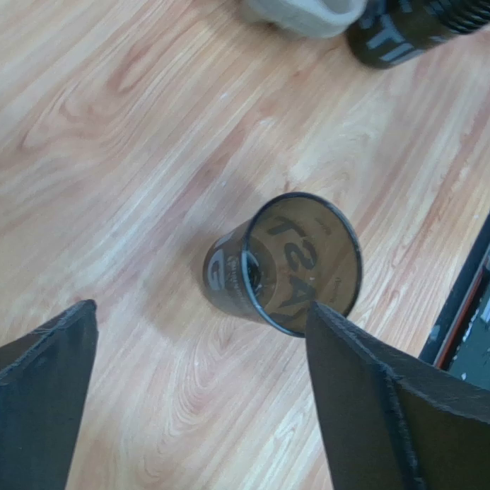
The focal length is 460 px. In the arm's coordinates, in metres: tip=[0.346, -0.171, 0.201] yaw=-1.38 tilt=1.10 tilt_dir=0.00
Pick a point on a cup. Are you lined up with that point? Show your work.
Cup: pixel (283, 264)
Going straight down, the gripper lands at: (107, 332)
Gap right in the image ≈ 0.130 m
Gap up in the image ≈ 0.054 m
Image right, in the arm's axes = (cos(yaw), sin(yaw)) = (cos(-1.38), sin(-1.38)) = (0.190, -0.982)
Image up, in the arm's axes = (-sin(yaw), cos(yaw)) = (0.982, 0.190)
Move = gap right × image right + gap up × image up = 0.130 × (0.190, -0.982) + 0.054 × (0.982, 0.190) = (0.078, -0.117) m
Target = tip + move = (0.346, -0.171) + (0.078, -0.117) = (0.424, -0.288) m
Length of the move = √(0.078² + (-0.117)²) = 0.141 m
Lined up (within 0.02 m)? 0.141 ≥ 0.02, so no
